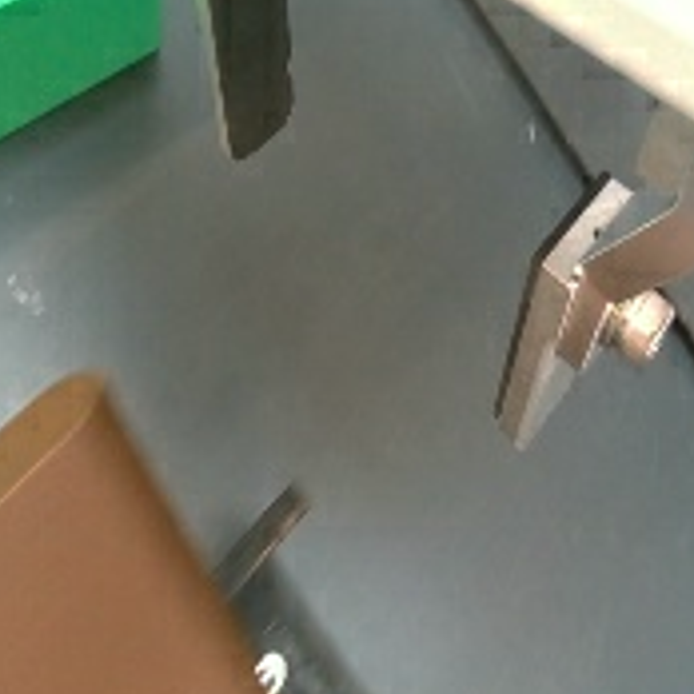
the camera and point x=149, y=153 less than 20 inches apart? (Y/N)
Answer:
Y.
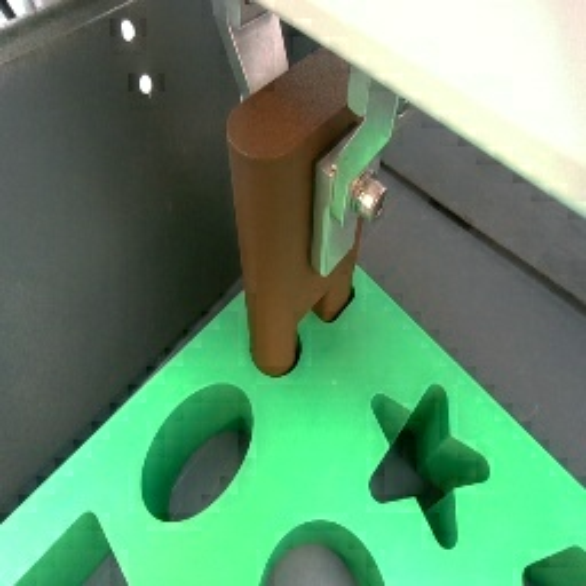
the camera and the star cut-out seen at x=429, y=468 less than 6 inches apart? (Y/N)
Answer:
N.
